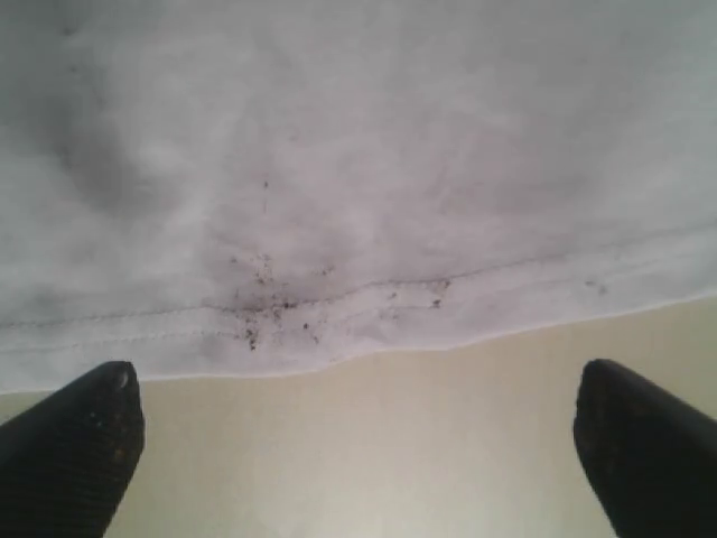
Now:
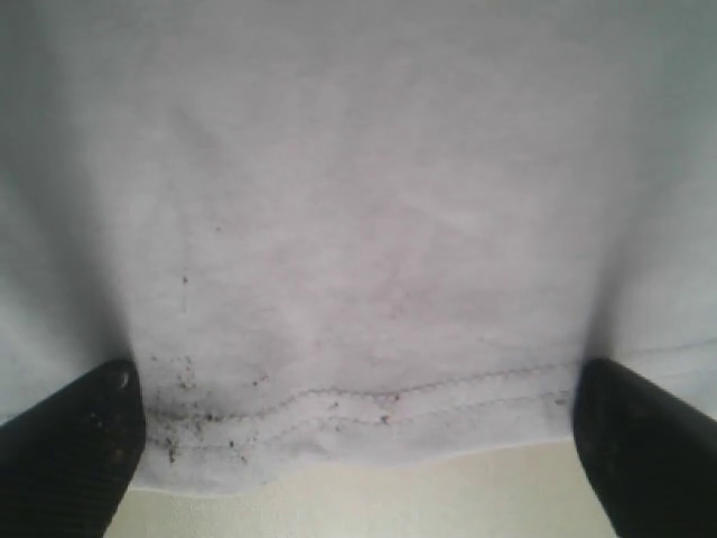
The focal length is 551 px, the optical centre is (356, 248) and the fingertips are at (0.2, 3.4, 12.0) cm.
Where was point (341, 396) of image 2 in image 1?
[398, 287]
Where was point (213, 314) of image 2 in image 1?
[288, 215]
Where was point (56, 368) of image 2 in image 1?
[151, 271]
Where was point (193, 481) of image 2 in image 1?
[273, 363]
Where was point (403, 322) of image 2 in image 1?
[451, 217]
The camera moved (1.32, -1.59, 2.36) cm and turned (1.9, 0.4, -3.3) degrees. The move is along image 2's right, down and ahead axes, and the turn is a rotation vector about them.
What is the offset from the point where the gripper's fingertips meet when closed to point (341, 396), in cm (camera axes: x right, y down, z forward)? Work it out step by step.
In image 1: (398, 287)
Lens distortion: small
Without the rotation = (398, 287) rotated by (-1.9, -0.4, 3.3) degrees = (391, 308)
Disparity in y = 308 - 396 = -88 px
Pixels from centre = 308 - 248 = 60 px
Depth = (focal length · move down - pixels from centre · move ahead) / disparity = (551 · (-1.59) - 60 · 2.36) / (-88) = (-876.09 - 141.6) / (-88) = -1017.69 / (-88) = 11.6 cm
Right of the camera = (x - centre x) · depth / focal length = (341 - 356) · 11.6 / 551 = -0.3 cm
Down from the camera = (y - centre y) · depth / focal length = (396 - 248) · 11.6 / 551 = 3.1 cm
From the fingertips = (right, down, depth) - fingertips = (-0.3, 3.1, 11.6) - (0.2, 3.4, 12.0) = (-0.5, -0.3, -0.4) cm
Would closing now pinch that exact spot? yes
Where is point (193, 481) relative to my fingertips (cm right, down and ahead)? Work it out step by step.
In image 1: (273, 363)
Lens distortion: small
Without the rotation = (273, 363) rotated by (-1.9, -0.4, 3.3) degrees = (261, 377)
Disparity in y = 377 - 481 = -104 px
Pixels from centre = 377 - 248 = 129 px
Depth = (focal length · move down - pixels from centre · move ahead) / disparity = (551 · (-1.59) - 129 · 2.36) / (-104) = (-876.09 - 304.44) / (-104) = -1180.53 / (-104) = 11.4 cm
Right of the camera = (x - centre x) · depth / focal length = (193 - 356) · 11.4 / 551 = -3.4 cm
Down from the camera = (y - centre y) · depth / focal length = (481 - 248) · 11.4 / 551 = 4.8 cm
From the fingertips = (right, down, depth) - fingertips = (-3.4, 4.8, 11.4) - (0.2, 3.4, 12.0) = (-3.6, 1.4, -0.6) cm
Would closing now pinch that exact spot? maybe
